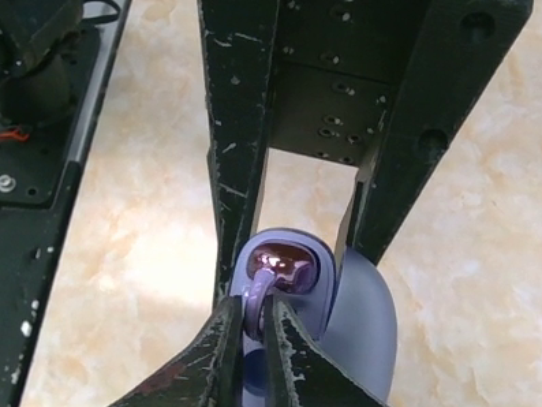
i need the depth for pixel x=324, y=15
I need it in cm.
15.6cm.

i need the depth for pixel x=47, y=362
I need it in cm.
39.9cm.

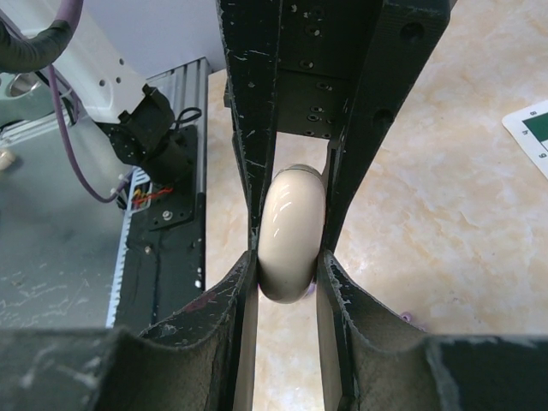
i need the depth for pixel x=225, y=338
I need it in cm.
7.3cm.

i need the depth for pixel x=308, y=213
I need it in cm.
13.0cm.

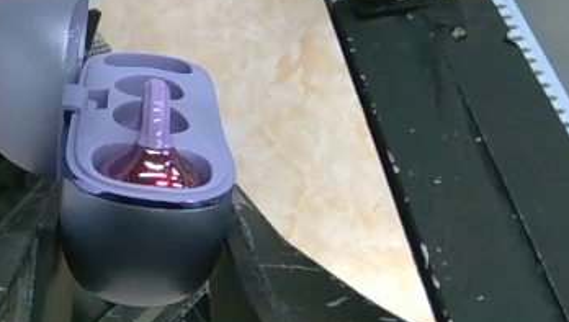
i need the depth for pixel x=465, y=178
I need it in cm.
47.4cm.

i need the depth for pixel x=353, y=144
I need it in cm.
48.4cm.

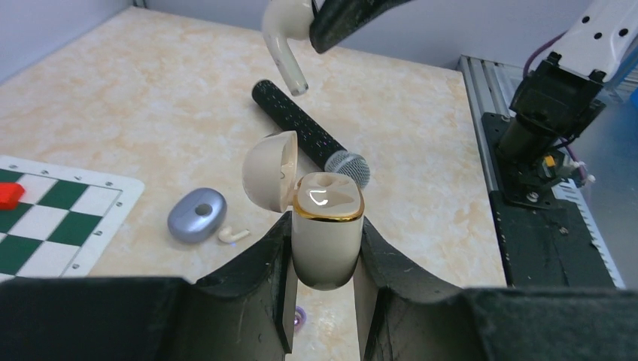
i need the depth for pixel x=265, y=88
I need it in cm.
47.3cm.

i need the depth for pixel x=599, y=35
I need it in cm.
34.1cm.

